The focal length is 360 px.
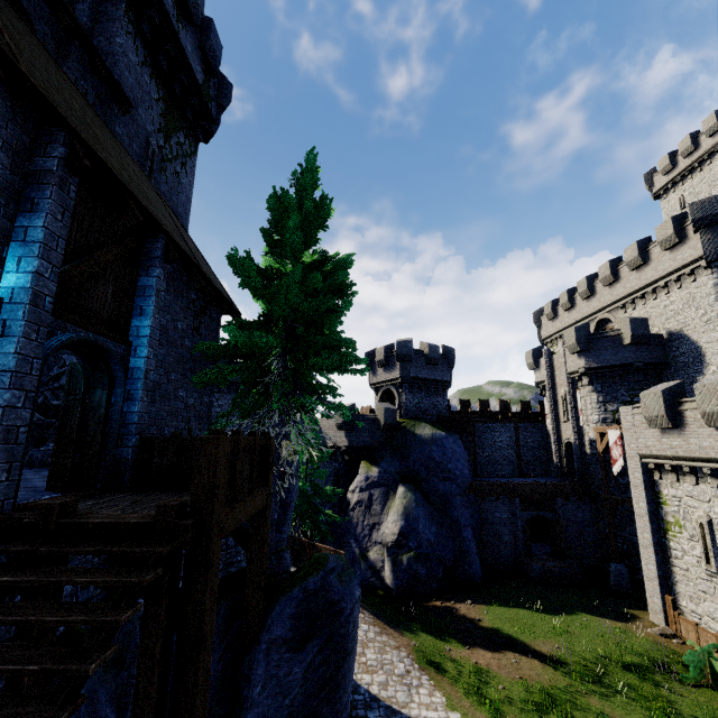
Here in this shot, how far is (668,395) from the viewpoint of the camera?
56.3 ft

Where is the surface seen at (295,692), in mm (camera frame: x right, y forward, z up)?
(-1232, 6977, -6486)

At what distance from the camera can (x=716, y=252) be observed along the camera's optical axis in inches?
848

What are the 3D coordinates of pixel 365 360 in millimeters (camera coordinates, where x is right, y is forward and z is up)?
(178, 10359, -49)

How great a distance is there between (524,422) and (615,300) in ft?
42.6

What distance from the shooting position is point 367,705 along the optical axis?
12.5 m

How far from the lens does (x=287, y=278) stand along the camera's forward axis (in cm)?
998

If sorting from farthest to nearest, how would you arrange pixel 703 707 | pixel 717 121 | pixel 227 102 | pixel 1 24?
1. pixel 717 121
2. pixel 227 102
3. pixel 703 707
4. pixel 1 24

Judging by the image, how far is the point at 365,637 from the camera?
1569 centimetres

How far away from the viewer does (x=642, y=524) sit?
18891 mm

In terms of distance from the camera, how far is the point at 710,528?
1570cm

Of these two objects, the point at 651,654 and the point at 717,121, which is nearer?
the point at 651,654

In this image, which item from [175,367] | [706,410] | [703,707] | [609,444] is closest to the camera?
[175,367]

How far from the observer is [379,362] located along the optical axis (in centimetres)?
3344

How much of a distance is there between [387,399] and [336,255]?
74.9ft

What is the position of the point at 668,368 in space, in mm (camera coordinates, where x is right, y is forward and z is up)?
(21483, 24953, -663)

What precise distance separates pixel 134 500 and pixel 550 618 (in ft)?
69.6

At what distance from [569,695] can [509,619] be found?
16.7ft

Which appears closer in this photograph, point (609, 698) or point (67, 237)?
point (67, 237)

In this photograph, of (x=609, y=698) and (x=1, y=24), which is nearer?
(x=1, y=24)

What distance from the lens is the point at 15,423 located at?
194 inches

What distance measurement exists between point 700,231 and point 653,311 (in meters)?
6.01

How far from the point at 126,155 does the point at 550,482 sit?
1185 inches
